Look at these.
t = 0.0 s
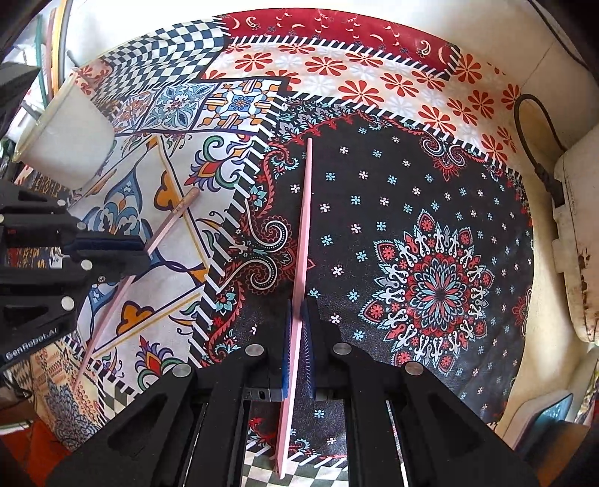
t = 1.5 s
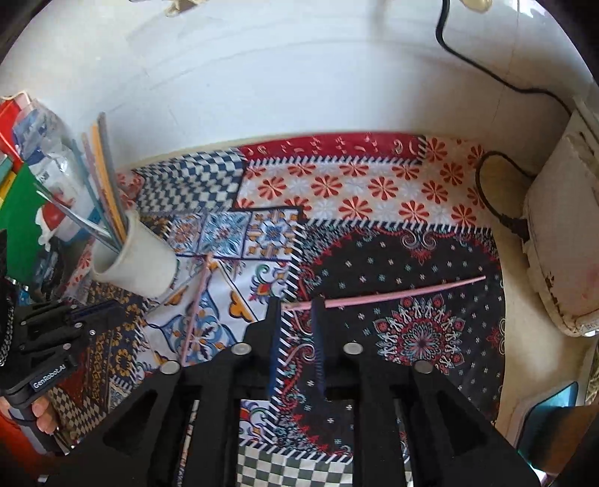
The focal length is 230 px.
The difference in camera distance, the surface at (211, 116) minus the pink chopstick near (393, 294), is five centimetres.
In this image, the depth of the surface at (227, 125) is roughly twenty-eight centimetres.
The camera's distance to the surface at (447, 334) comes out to nineteen centimetres.
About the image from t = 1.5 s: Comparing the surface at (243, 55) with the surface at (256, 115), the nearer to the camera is the surface at (243, 55).
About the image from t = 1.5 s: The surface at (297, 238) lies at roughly twenty-seven centimetres from the camera.
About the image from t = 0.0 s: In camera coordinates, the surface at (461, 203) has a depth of fourteen centimetres.
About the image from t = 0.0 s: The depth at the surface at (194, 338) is twelve centimetres.
